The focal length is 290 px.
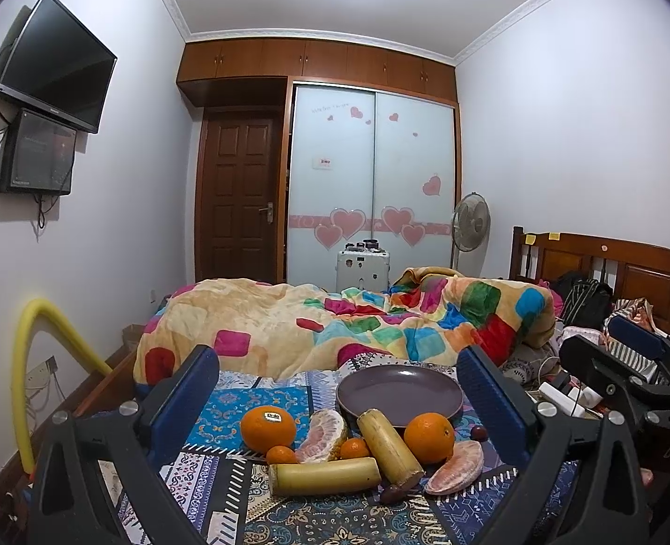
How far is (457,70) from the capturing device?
2.08m

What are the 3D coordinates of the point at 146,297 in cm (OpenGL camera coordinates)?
(-140.1, -19.6, -180.1)

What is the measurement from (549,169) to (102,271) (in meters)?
2.66

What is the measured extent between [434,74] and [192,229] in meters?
2.82

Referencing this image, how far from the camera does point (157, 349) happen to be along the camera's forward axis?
2.100 ft

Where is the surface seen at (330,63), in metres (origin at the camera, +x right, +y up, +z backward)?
(-0.041, 1.773, -1.973)

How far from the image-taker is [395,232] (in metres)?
2.33

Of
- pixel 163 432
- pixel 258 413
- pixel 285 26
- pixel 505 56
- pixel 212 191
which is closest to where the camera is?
pixel 163 432

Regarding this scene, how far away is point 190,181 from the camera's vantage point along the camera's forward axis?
2569mm

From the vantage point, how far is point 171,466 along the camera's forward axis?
0.765 ft

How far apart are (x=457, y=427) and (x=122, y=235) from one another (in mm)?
1909

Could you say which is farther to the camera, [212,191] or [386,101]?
[212,191]

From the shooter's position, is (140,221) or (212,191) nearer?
(140,221)

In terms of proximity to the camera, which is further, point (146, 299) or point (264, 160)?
point (264, 160)

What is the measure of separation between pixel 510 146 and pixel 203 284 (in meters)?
2.06

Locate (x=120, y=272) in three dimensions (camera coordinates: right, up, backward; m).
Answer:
(-1.335, -0.007, -1.422)

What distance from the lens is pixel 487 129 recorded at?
184.7cm

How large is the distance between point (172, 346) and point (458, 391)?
2.215ft

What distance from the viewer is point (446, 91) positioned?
2157mm

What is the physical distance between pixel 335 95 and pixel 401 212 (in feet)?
3.75

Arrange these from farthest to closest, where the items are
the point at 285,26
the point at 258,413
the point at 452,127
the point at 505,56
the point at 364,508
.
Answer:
the point at 452,127 > the point at 285,26 > the point at 505,56 > the point at 258,413 > the point at 364,508

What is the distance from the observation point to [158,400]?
7.3 cm

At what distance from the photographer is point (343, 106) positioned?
6.919 ft
